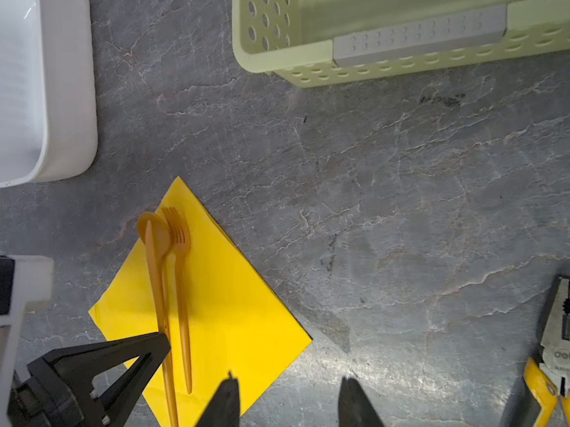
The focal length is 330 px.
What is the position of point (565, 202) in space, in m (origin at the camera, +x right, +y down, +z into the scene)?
(0.172, -0.006, 0.200)

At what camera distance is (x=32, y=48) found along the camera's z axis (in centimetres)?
44.1

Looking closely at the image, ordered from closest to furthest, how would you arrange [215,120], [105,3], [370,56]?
1. [370,56]
2. [215,120]
3. [105,3]

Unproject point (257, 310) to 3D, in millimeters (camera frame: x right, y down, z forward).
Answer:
(-24, 82, 300)

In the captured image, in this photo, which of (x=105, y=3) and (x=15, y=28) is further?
(x=15, y=28)

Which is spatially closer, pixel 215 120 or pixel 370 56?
pixel 370 56

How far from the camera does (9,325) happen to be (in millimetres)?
194

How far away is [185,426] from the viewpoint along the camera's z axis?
1.128 feet

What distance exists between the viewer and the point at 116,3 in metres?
0.371

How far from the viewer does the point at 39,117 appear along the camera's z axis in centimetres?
44.1

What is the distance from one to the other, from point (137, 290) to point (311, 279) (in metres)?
0.207

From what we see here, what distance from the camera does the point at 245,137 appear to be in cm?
30.0

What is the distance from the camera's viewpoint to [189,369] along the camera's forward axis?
33.7 centimetres

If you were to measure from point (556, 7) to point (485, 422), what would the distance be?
231mm

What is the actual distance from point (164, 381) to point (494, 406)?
0.300 m

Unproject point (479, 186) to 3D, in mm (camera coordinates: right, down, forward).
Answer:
(131, -17, 220)

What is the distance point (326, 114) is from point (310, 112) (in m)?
0.014

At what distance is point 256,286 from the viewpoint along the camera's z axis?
300mm

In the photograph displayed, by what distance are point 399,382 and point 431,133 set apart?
17.3 cm

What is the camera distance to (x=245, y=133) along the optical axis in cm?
30.1

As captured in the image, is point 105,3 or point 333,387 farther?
point 105,3

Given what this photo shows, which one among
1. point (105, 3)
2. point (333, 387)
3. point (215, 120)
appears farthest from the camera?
point (105, 3)

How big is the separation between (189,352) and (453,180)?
0.931ft
